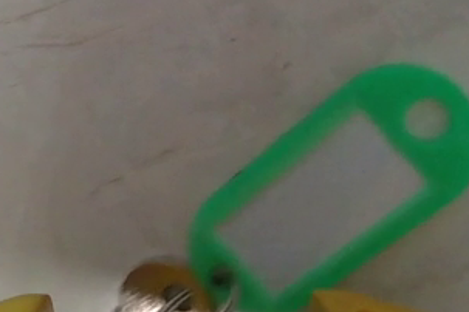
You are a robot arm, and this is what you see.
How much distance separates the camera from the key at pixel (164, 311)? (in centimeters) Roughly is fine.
10 cm

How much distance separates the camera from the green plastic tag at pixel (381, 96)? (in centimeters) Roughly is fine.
9 cm

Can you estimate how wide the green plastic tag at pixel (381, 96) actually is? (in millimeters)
23 mm

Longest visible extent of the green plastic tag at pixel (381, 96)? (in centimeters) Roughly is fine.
5 cm

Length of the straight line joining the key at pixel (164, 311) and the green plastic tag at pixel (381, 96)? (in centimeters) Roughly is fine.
5 cm

